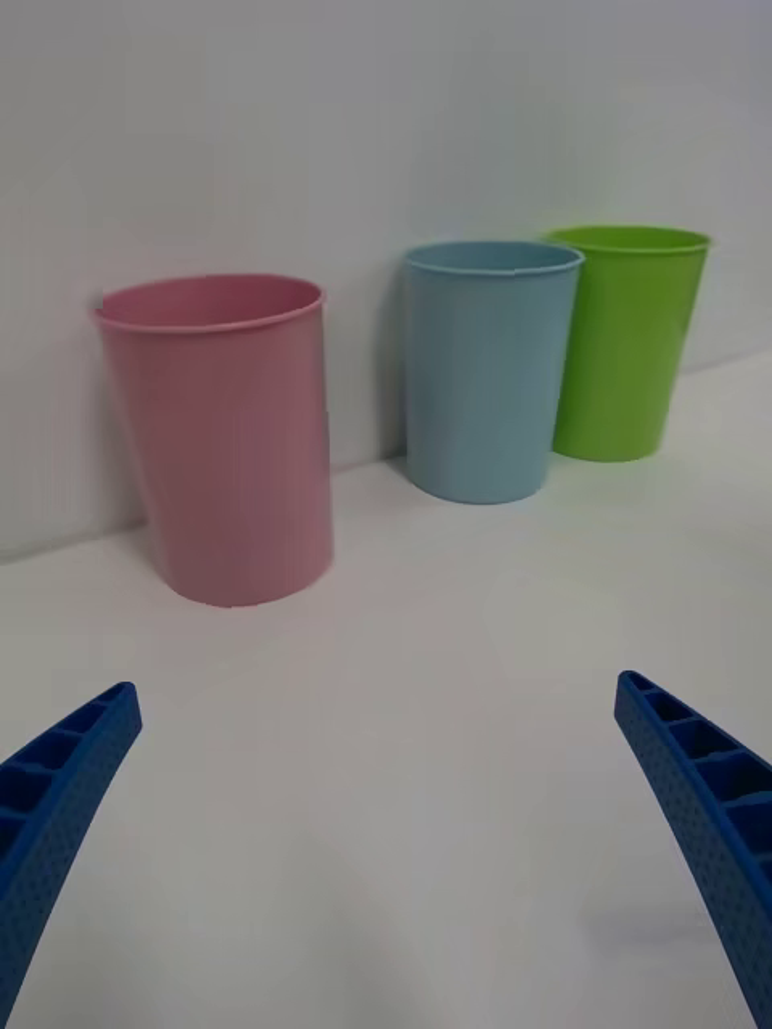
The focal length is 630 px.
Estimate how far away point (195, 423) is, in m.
0.412
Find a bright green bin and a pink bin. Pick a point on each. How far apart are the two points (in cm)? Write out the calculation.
Bright green bin: pixel (618, 341), depth: about 61.7 cm
Pink bin: pixel (221, 438), depth: about 41.9 cm
Difference in the image plane: about 35.9 cm
Depth difference = 61.7 - 41.9 = 19.8 cm
Distance = sqrt(difference in the image plane^2 + depth difference^2) = sqrt(35.9^2 + 19.8^2) = 41.0 cm
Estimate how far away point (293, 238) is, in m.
0.555
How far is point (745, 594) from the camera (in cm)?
48.5
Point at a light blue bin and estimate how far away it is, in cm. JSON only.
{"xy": [486, 370], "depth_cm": 54.9}
